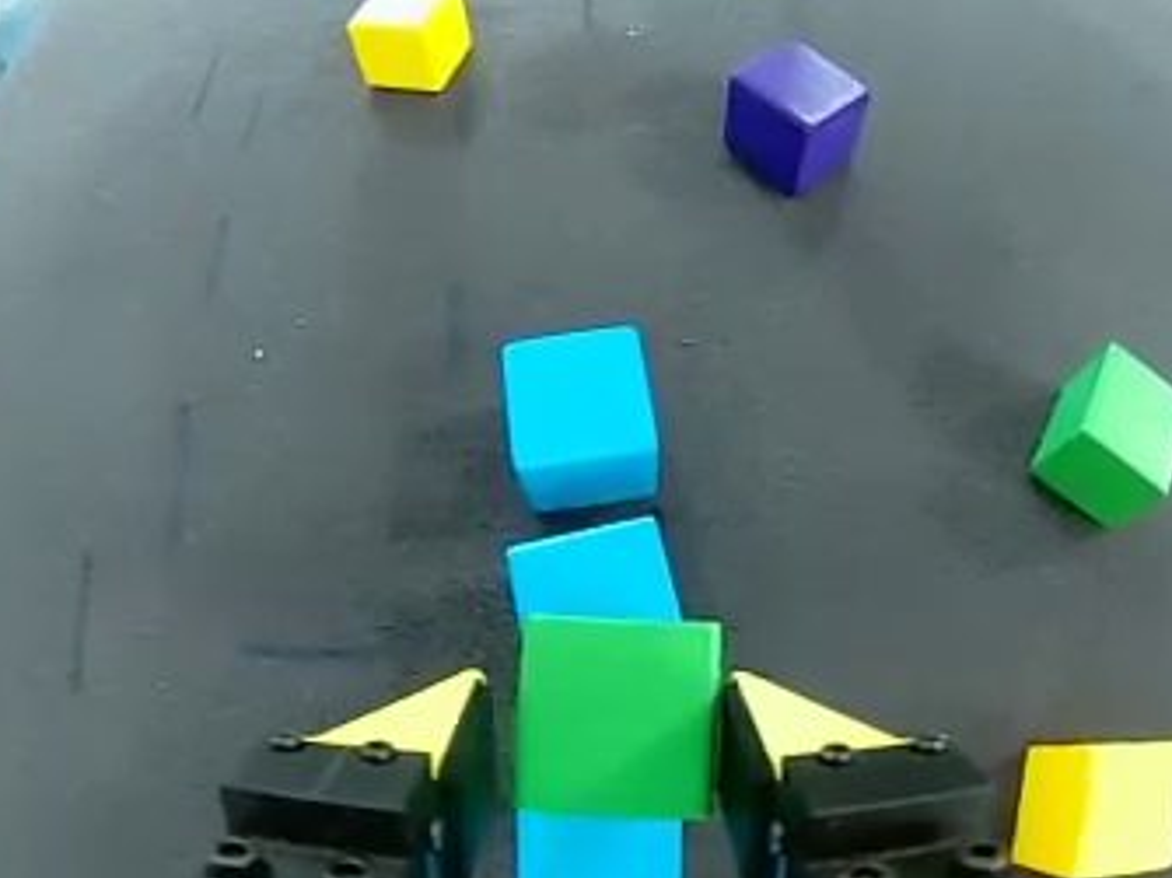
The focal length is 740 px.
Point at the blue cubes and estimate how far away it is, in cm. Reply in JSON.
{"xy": [582, 414], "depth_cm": 15.3}
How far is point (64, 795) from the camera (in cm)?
14.3
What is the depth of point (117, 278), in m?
0.22
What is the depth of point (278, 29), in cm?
27.1
